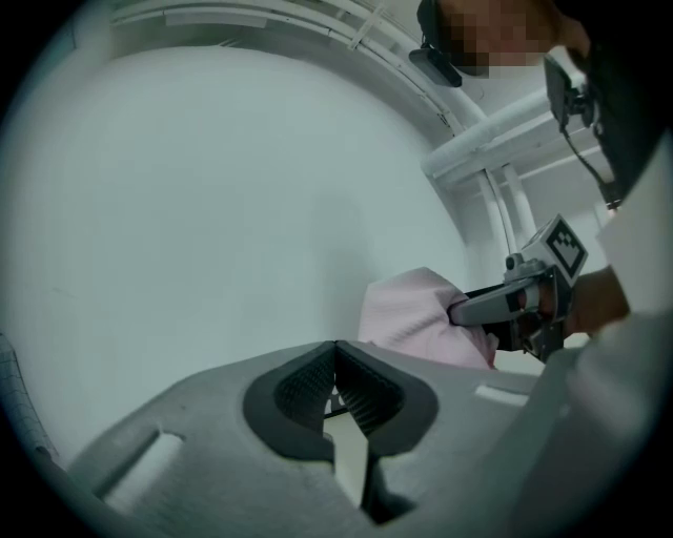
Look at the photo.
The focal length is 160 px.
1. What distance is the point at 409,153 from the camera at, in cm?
About 86.3 centimetres.
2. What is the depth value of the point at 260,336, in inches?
About 14.0 inches.
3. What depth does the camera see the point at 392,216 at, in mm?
About 652 millimetres.
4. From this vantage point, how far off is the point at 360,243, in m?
About 0.544 metres.
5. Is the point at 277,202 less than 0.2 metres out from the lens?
No.
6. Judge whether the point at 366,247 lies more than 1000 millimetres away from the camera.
No.
